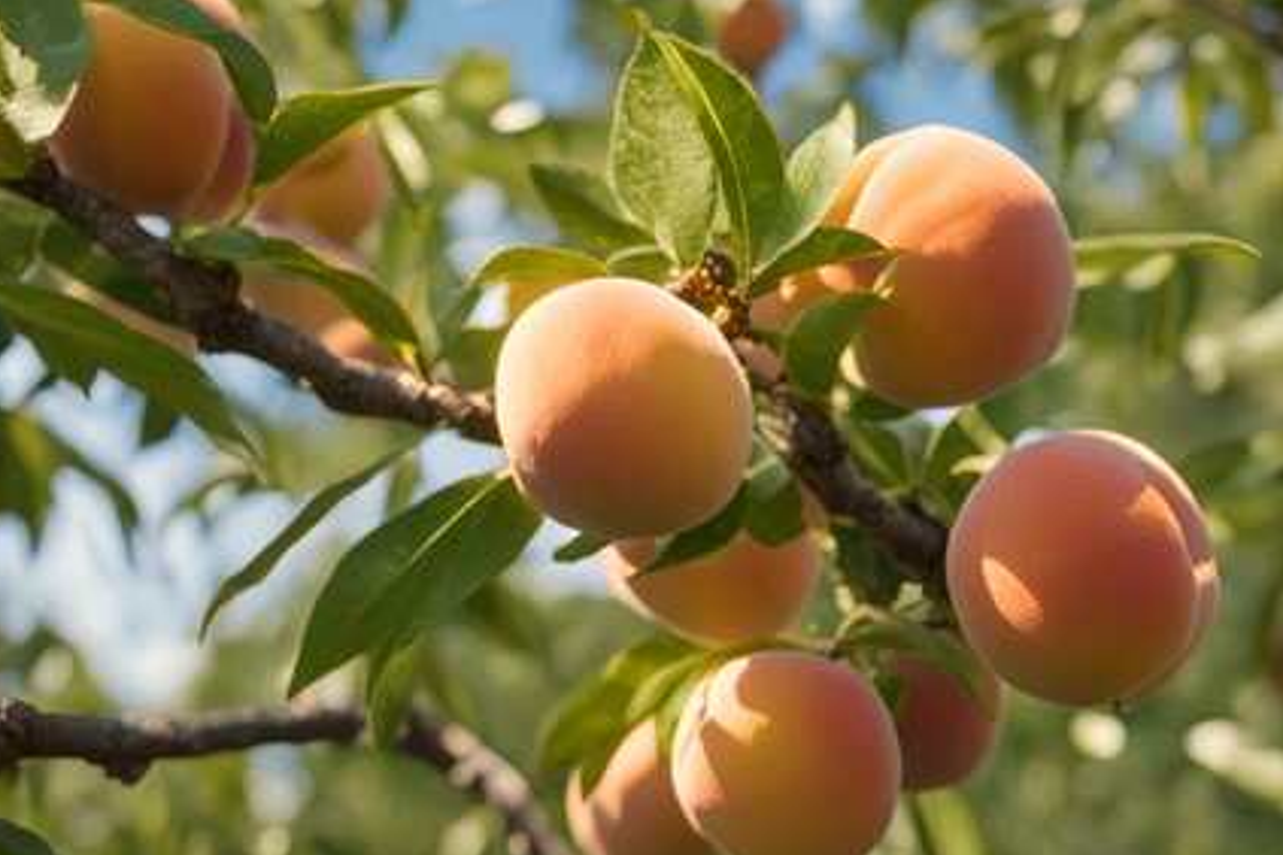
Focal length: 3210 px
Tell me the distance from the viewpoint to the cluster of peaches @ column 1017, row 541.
75.4 cm.
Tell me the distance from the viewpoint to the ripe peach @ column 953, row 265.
76.3 cm.
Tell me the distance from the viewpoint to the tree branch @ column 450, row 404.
80.6 cm.
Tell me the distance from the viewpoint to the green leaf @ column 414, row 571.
78.9 cm.
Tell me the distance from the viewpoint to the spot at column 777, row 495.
81.3 cm.
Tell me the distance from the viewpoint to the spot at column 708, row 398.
72.8 cm.
